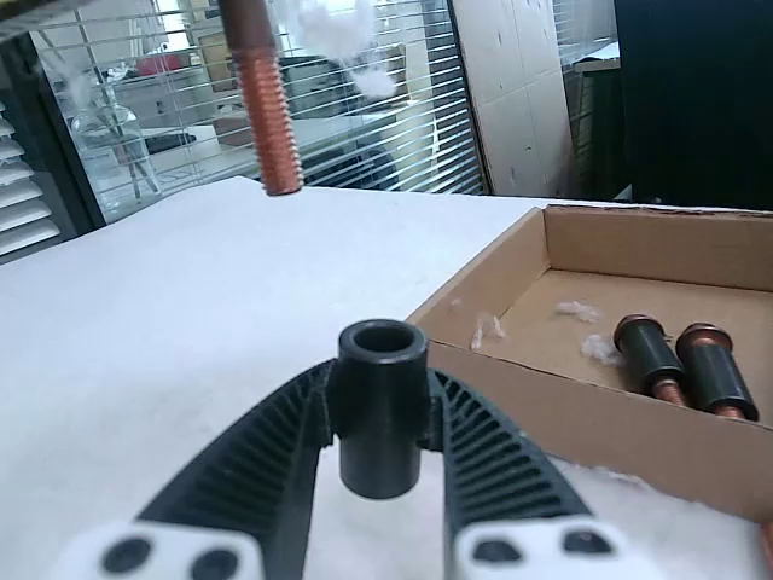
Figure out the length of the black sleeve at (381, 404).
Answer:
1.6 in.
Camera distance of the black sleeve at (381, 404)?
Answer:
4.4 in.
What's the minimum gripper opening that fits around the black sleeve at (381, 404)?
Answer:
0.9 in.
